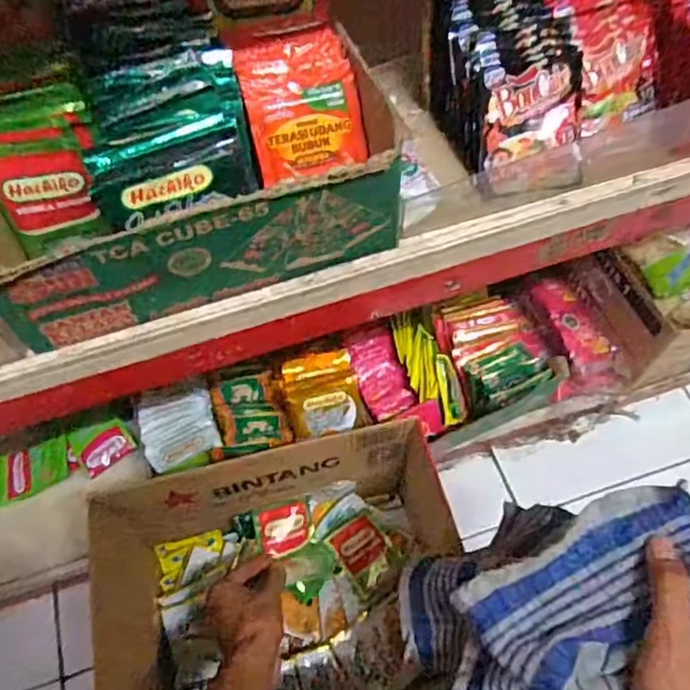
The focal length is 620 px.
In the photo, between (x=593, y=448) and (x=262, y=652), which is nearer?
(x=262, y=652)

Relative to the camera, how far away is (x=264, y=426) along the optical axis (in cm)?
73.1

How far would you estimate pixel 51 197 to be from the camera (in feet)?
1.226

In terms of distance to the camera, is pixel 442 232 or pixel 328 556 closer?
pixel 442 232

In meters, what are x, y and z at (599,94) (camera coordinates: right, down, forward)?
(0.183, -0.181, 0.449)

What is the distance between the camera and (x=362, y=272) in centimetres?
42.1

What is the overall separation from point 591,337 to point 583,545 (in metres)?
0.469

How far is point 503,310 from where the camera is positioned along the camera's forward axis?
2.719 ft

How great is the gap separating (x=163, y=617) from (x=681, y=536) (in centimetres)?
55.4

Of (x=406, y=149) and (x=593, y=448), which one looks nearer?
(x=406, y=149)

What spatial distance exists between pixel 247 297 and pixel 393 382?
424 mm

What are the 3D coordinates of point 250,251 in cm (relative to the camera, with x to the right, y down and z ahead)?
(-5.8, -5.8, 38.1)

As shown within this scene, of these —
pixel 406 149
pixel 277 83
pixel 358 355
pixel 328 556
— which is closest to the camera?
pixel 277 83

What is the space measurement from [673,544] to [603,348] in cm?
45.4

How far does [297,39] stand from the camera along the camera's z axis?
40.1 cm

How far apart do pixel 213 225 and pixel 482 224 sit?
18.9 cm

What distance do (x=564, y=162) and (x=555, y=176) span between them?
11 mm

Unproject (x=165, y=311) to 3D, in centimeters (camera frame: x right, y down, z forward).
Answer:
(-11.7, -2.2, 40.1)

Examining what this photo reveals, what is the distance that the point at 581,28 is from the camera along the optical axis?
439 millimetres

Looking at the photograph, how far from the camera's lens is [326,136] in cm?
40.9

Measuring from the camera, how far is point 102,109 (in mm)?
375

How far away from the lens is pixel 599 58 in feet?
1.455

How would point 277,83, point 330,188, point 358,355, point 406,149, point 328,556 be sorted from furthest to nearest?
point 358,355 → point 328,556 → point 406,149 → point 277,83 → point 330,188
